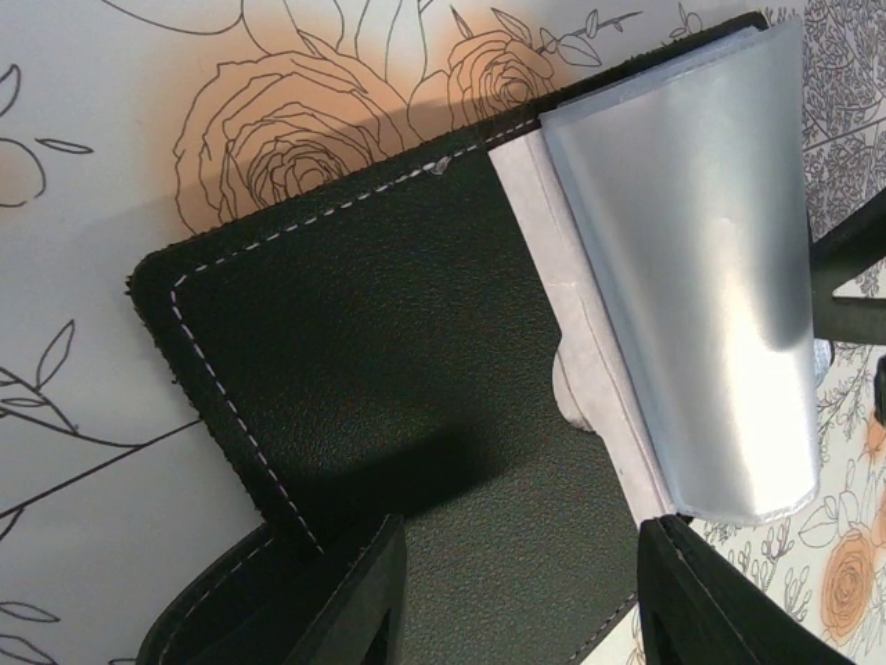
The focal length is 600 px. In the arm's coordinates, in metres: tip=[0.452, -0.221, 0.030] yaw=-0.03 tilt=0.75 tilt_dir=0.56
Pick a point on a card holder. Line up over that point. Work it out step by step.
Card holder: at (349, 322)
Spot straight below the gripper: (476, 522)
Offset right in the picture ≈ -0.022 m
Offset up in the picture ≈ 0.036 m
Picture right, in the arm's axes = (cos(yaw), sin(yaw)) = (cos(-0.03), sin(-0.03)) = (1.000, -0.030)
Picture up, in the arm's axes = (-sin(yaw), cos(yaw)) = (0.030, 1.000)
Move = offset right * picture right + offset up * picture up = -0.022 * (1.000, -0.030) + 0.036 * (0.030, 1.000) = (-0.021, 0.037) m
New position = tip + move = (0.452, -0.221) + (-0.021, 0.037) = (0.431, -0.184) m
Length of the move = sqrt((-0.021)^2 + 0.037^2) = 0.043 m
Lined up already (within 0.02 m)? 0.043 >= 0.02, so no
